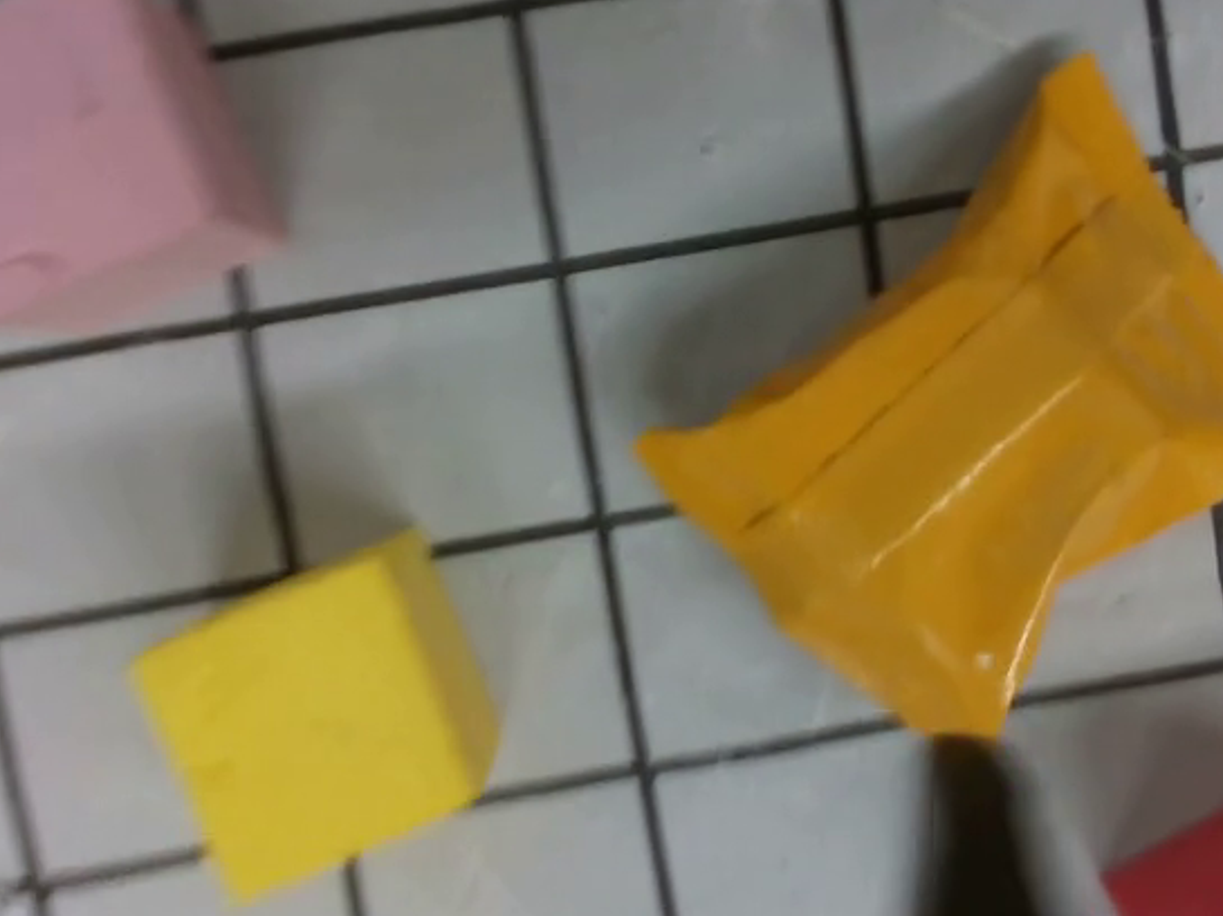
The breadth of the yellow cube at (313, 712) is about 4.7 centimetres.
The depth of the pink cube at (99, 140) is 17.2 centimetres.
